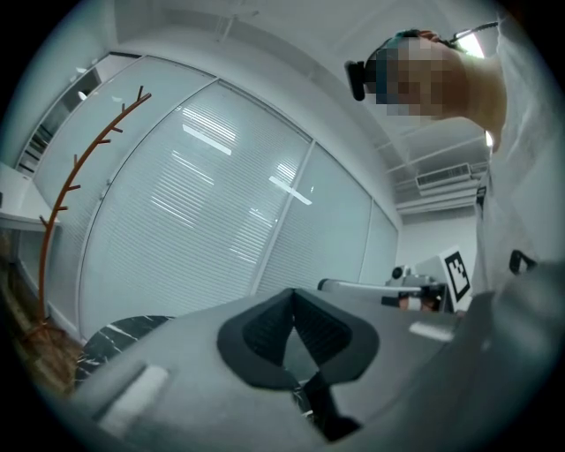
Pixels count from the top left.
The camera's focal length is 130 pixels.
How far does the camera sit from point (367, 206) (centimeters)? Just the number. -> 150.4
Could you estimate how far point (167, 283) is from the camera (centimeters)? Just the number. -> 55.8
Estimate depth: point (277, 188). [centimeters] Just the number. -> 94.8
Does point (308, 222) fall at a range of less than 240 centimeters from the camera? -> Yes.
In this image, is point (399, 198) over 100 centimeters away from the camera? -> Yes.
